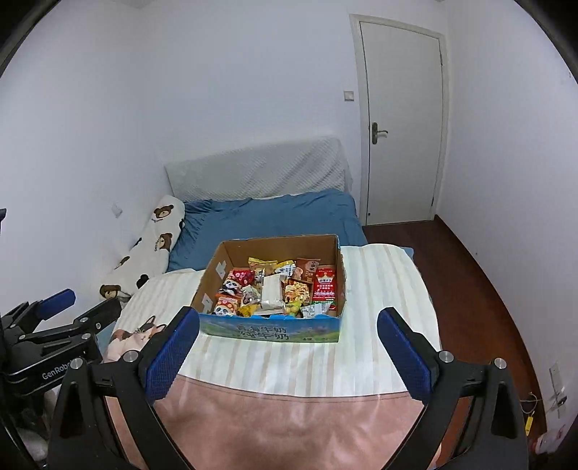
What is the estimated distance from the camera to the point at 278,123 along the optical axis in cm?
156.6

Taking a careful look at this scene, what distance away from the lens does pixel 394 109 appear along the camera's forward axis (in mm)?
1431

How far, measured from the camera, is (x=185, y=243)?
1452 mm

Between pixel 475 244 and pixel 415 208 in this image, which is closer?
pixel 475 244

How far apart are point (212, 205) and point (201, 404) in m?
1.645

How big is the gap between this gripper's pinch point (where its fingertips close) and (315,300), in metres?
0.423

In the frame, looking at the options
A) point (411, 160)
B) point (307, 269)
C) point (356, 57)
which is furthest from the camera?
point (411, 160)

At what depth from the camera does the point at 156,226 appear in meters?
1.429

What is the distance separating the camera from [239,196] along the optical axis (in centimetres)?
183.0

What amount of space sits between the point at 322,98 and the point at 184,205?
140.2cm

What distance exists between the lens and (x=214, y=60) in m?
1.246

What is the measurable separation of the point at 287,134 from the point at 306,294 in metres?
1.449

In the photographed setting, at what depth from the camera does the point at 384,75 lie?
1.283m

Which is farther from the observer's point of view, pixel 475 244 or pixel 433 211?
pixel 433 211

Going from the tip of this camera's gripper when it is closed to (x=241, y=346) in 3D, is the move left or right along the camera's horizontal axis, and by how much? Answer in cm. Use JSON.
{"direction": "left", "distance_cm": 10.2}

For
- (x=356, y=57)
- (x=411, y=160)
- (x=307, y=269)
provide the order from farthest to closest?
1. (x=411, y=160)
2. (x=356, y=57)
3. (x=307, y=269)

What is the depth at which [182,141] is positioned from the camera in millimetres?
1619

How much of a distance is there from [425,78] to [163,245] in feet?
7.976

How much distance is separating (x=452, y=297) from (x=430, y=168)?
1162 mm

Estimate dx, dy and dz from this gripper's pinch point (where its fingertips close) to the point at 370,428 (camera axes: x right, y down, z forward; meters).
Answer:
(0.142, 0.281, 0.138)

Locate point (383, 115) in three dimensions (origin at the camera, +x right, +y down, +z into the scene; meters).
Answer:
(0.781, -1.030, 1.473)

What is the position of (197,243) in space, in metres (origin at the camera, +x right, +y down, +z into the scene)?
(-0.601, 0.001, 1.425)

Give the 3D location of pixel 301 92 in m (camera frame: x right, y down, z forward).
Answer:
(0.113, -1.145, 1.423)

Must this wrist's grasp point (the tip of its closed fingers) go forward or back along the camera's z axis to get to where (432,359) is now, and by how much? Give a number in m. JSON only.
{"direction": "back", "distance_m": 0.064}

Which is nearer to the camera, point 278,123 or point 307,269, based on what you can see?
point 307,269

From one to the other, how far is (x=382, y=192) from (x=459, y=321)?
1267 millimetres

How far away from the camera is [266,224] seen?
1.479 m
